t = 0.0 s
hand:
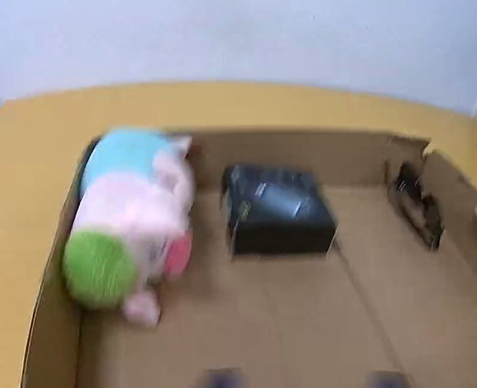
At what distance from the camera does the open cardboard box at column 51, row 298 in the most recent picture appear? The open cardboard box at column 51, row 298 in the most recent picture sits about 8.7 inches away.
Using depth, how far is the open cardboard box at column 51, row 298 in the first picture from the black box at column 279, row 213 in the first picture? Approximately 8.3 inches.
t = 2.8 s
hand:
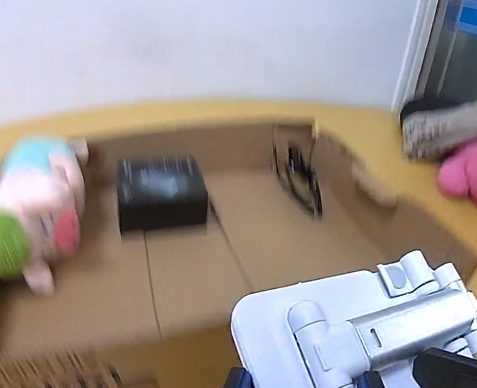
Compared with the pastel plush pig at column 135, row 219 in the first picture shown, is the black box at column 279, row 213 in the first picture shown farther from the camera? Yes.
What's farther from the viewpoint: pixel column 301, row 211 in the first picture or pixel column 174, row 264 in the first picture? Farther: pixel column 301, row 211 in the first picture
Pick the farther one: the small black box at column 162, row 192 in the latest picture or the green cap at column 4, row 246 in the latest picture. The farther one is the small black box.
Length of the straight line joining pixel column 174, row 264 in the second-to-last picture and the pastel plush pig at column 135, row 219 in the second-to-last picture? Straight line: 2.3 inches.
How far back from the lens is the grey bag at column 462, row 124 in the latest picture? It's roughly 24.8 inches from the lens.
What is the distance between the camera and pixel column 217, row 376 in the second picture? About 8.5 inches.
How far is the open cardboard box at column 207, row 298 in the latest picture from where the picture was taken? It's about 12.6 inches away.
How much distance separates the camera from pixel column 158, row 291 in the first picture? It's about 12.2 inches away.
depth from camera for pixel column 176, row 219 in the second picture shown Depth: 15.7 inches.
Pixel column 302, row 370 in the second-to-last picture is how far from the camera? Estimated at 9.9 inches.
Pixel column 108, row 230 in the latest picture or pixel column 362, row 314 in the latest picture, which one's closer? Pixel column 362, row 314 in the latest picture is nearer the lens.
